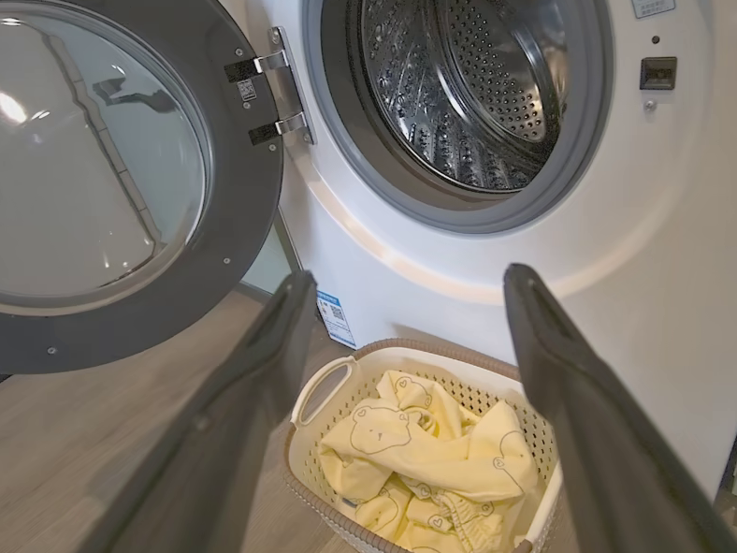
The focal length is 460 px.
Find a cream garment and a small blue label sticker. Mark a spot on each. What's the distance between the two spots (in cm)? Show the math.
Cream garment: pixel (427, 463), depth ≈ 50.4 cm
Small blue label sticker: pixel (332, 315), depth ≈ 81.3 cm
Difference in the image plane ≈ 19.8 cm
Depth difference = 81.3 − 50.4 = 30.9 cm
Straight-line distance = √(difference in the image plane² + depth difference²) = √(19.8² + 30.9²) = 36.7 cm
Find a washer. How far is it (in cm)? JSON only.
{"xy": [527, 89], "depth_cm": 75.7}
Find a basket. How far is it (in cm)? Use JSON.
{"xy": [477, 379], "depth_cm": 59.3}
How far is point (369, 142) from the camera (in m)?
0.58
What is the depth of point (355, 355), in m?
0.63
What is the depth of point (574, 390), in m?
0.07
